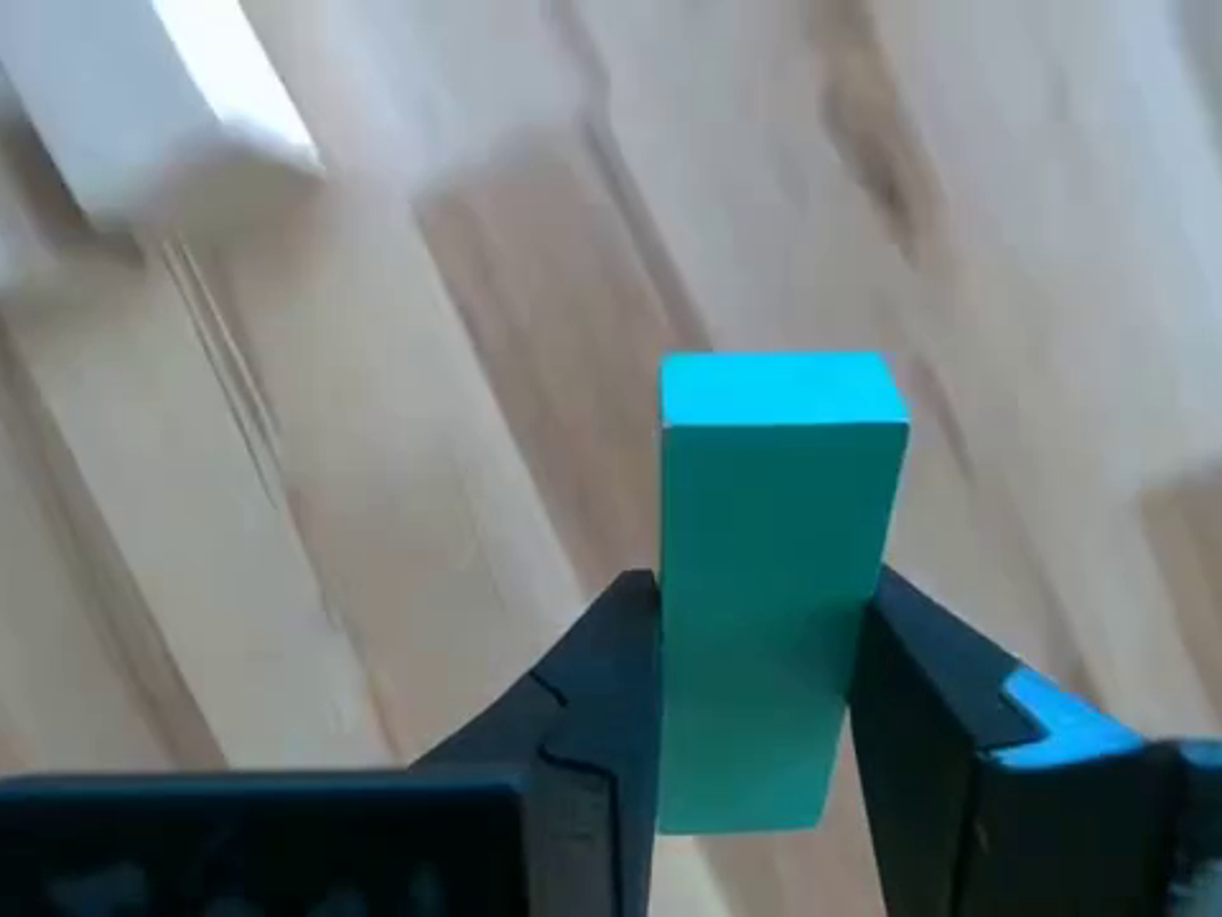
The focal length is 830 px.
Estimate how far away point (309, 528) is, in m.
0.17
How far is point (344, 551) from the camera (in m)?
0.17
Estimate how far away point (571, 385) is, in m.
0.16
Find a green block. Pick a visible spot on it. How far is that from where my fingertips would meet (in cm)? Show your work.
Where the fingertips would meet: at (748, 602), depth ≈ 10.9 cm
Green block: at (785, 421), depth ≈ 7.9 cm
Ahead = object depth - fingertip depth = 7.9 - 10.9 = -3.0 cm
Right of the fingertips ≈ 0.1 cm
Down from the fingertips ≈ -2.2 cm
Straight-line distance = √(ahead² + right² + down²) = √((-3.0)² + 0.1² + (-2.2)²) = 3.7 cm
